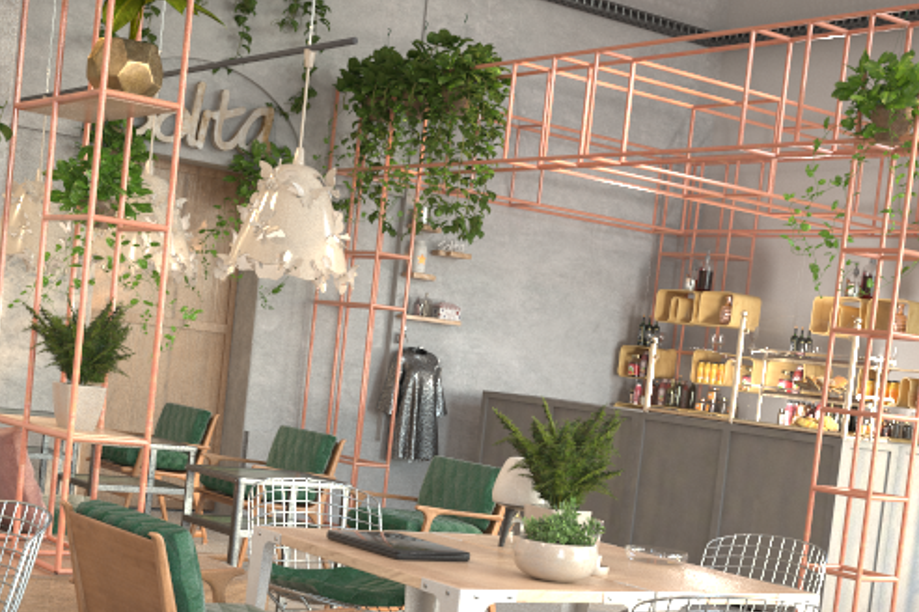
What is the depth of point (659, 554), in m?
5.588
